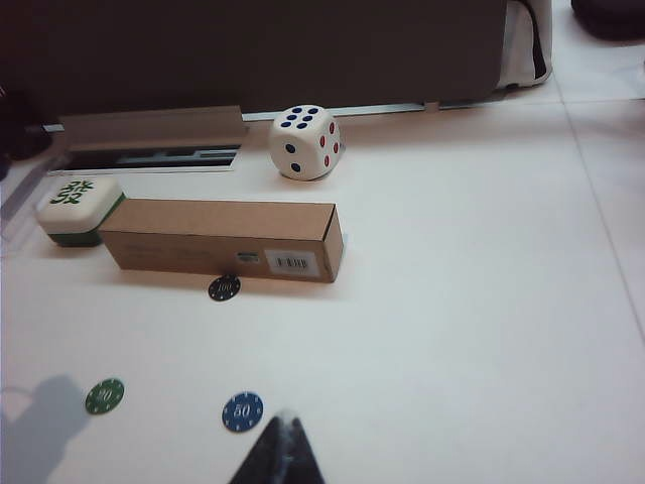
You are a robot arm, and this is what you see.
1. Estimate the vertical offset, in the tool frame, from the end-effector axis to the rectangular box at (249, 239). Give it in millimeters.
185 millimeters down
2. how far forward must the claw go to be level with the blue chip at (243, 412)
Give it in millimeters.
218 millimeters
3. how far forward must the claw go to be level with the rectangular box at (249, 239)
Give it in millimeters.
374 millimeters
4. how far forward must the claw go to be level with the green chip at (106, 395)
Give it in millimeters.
249 millimeters
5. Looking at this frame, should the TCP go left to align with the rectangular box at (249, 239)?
Yes
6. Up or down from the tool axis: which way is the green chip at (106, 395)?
Down
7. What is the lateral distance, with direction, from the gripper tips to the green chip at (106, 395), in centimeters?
22.1 centimeters left
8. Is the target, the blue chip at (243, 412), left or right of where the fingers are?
Left
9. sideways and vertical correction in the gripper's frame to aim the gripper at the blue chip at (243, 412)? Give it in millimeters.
75 millimeters left, 279 millimeters down
